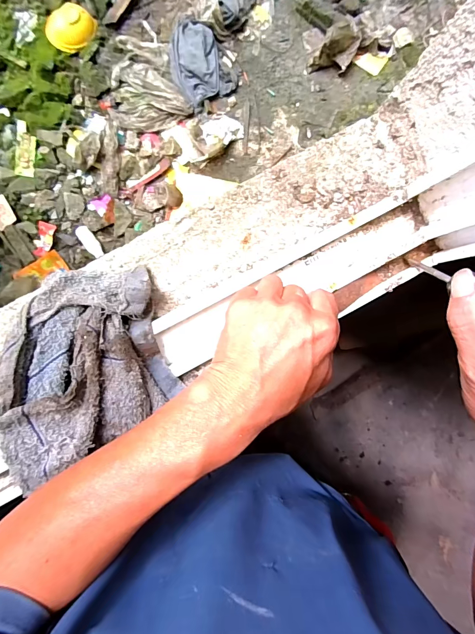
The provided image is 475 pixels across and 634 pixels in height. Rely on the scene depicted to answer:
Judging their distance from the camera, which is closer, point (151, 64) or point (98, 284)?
point (98, 284)

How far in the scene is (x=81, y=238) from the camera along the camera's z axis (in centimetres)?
122.9

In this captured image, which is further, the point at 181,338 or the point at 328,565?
the point at 181,338

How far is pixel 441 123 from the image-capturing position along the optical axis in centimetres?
29.6

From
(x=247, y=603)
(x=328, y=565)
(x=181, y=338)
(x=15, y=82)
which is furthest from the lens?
(x=15, y=82)

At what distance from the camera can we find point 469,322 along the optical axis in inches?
8.19

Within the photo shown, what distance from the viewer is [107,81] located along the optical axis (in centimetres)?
120.6

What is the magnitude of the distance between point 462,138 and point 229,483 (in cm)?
38.1

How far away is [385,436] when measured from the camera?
138.5 centimetres

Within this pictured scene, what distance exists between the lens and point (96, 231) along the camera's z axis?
4.072 feet

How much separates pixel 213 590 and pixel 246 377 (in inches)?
5.40

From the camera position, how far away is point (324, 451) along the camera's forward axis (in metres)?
1.332

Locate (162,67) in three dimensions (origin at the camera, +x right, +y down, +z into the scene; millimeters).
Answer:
(-271, -904, 1219)

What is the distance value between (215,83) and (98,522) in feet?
4.577

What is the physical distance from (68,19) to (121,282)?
1.426 meters

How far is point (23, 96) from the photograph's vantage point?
45.89 inches

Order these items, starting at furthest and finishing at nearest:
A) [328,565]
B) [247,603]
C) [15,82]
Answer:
1. [15,82]
2. [328,565]
3. [247,603]

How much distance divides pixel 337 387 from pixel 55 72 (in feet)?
4.983

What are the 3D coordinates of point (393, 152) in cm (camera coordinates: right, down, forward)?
(16.2, -17.1, 35.0)

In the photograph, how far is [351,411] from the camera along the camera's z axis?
135.3cm

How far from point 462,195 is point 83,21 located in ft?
4.899

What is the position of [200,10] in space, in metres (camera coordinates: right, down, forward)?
(-0.125, -1.046, 1.151)

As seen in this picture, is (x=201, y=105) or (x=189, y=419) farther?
(x=201, y=105)
